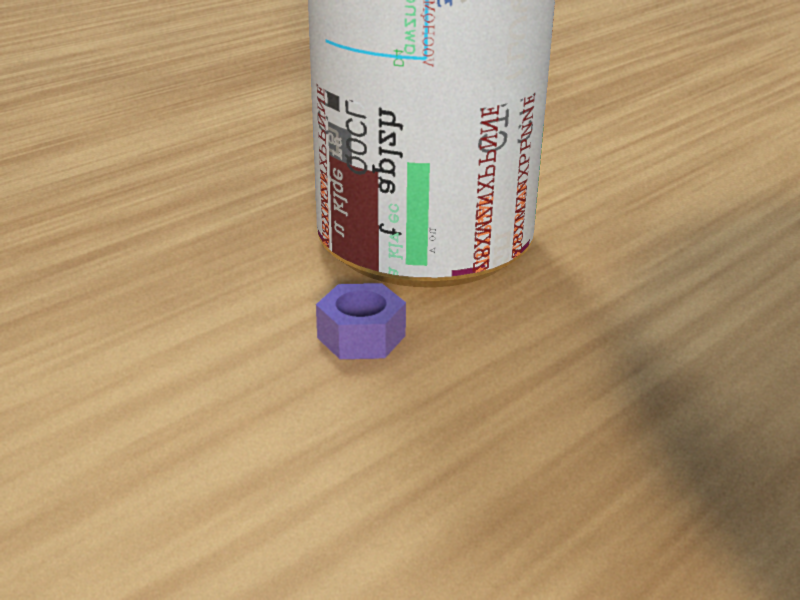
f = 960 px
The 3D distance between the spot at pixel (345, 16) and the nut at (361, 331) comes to six centimetres.
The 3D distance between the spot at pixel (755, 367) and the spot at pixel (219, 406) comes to eleven centimetres.
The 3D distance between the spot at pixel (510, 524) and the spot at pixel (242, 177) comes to fifteen centimetres.
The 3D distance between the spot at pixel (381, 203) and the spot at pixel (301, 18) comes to twenty-four centimetres.
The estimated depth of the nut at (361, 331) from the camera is nineteen centimetres.
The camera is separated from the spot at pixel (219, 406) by eighteen centimetres.
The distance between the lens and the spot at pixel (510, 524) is fifteen centimetres.
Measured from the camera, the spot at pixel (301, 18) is forty-two centimetres away.
